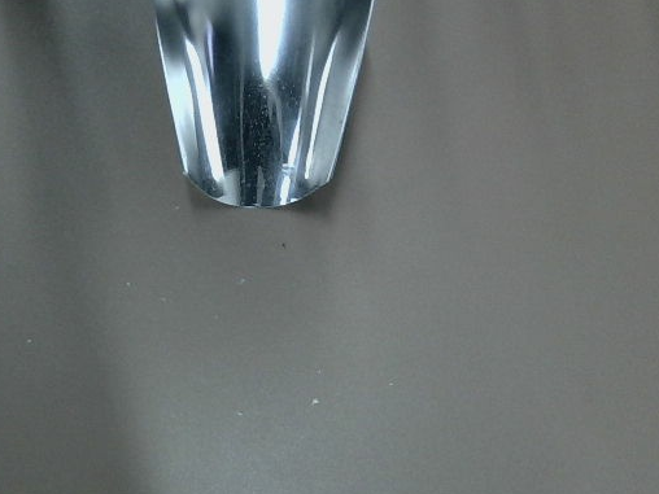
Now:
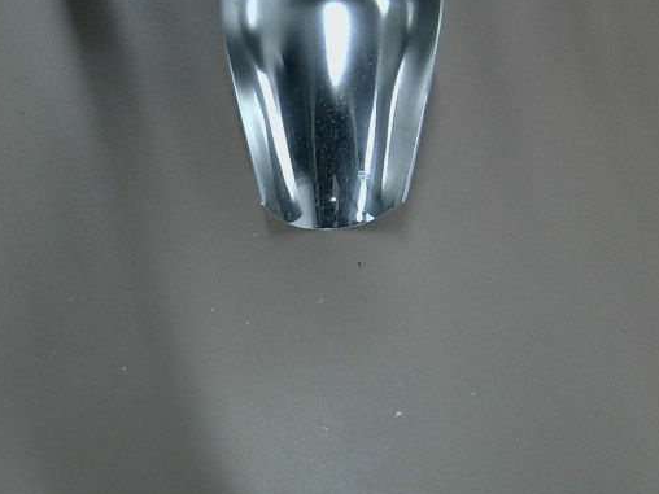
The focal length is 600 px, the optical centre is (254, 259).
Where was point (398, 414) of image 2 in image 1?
[315, 402]
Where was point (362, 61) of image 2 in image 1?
[296, 37]
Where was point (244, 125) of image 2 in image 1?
[169, 93]
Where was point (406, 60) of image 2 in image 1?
[339, 38]
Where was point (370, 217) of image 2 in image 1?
[295, 196]
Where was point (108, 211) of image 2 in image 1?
[21, 174]
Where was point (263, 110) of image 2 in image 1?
[191, 81]
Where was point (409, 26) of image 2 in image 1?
[344, 3]
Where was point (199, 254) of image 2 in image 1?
[117, 226]
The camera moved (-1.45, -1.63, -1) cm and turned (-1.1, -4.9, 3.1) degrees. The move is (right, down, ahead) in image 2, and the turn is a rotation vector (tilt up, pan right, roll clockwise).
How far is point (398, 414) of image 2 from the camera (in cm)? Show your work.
Match in image 1: (315, 402)
Lens distortion: small
Corrected for the turn = (315, 402) rotated by (1.1, 4.9, -3.1) degrees = (374, 387)
Disparity in y = 387 − 414 = -27 px
Pixels from centre = 387 − 259 = 128 px
Depth = (focal length × move down − pixels from centre × move ahead) / disparity = (600 × (-1.63) − 128 × (-1)) / (-27) = (-978 − (-128)) / (-27) = -850 / (-27) = 31.5 cm
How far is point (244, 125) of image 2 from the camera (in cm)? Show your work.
Match in image 1: (169, 93)
Lens distortion: small
Corrected for the turn = (169, 93) rotated by (1.1, 4.9, -3.1) degrees = (211, 86)
Disparity in y = 86 − 125 = -39 px
Pixels from centre = 86 − 259 = -173 px
Depth = (focal length × move down − pixels from centre × move ahead) / disparity = (600 × (-1.63) − (-173) × (-1)) / (-39) = (-978 − 173) / (-39) = -1151 / (-39) = 29.5 cm
